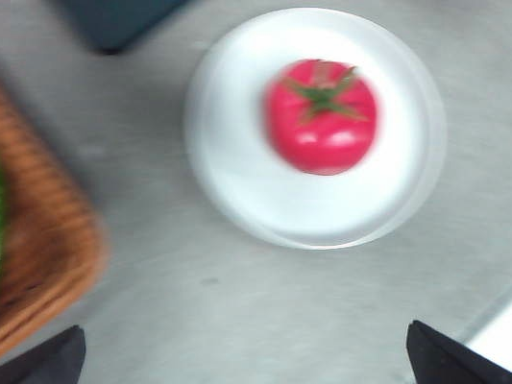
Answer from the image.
> Camera directions only: what left/right, up/down and forward/back move takes the tomato at (321, 112) to the white plate at (289, 206)? Give it in cm. No need to be exact.
Left: 2 cm, down: 6 cm and forward: 4 cm.
> To reach the wicker basket at (52, 263), does the tomato at (321, 112) need to go left or right, judging by the image?
Left.
> To land on the wicker basket at (52, 263), should the tomato at (321, 112) move up or down on screen?
Down.
